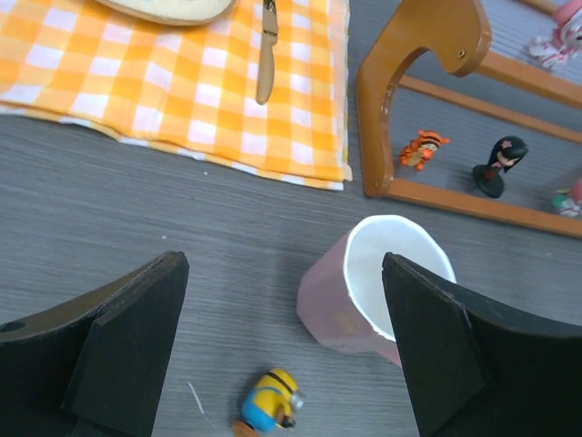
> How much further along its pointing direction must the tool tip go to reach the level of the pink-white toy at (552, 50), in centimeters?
21.4 centimeters
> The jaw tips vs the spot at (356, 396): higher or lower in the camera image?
higher
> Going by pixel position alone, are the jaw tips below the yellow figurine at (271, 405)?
no
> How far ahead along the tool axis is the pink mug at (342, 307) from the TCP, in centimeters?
1.4 centimeters
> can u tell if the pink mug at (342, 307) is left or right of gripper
right
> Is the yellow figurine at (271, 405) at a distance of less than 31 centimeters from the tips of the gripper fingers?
yes
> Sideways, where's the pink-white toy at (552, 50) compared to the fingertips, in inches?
8.8 inches right
